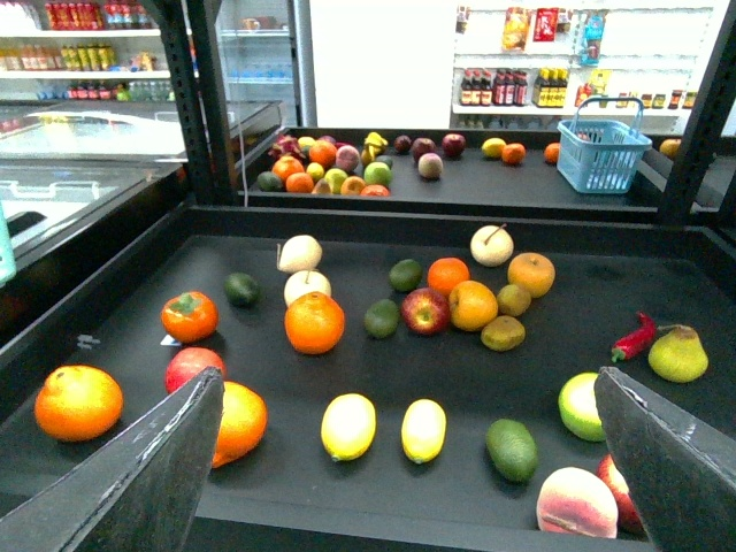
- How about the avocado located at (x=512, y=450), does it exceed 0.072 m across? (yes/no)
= No
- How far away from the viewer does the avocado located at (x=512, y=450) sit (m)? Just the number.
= 0.522
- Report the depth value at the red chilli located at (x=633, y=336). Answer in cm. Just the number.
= 72.7
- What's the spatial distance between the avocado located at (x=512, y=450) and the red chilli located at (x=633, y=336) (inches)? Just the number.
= 13.6
